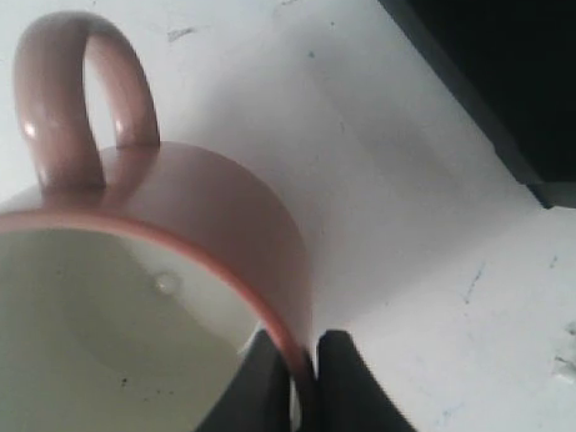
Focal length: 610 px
The photo places the surface at (329, 95) at a depth of 19.3 centimetres.
Straight-line distance, the surface at (360, 272) to the surface at (31, 267): 9.6 centimetres.
Between the surface at (360, 272) and the surface at (31, 267), the one lying at greater depth is the surface at (360, 272).
The distance from the camera to the surface at (391, 1) is 18.7 centimetres.
Relative to the camera, the surface at (497, 164) sits at a depth of 18.9 centimetres.
The straight-line distance between the surface at (497, 164) and the surface at (391, 1) is 5.9 centimetres.
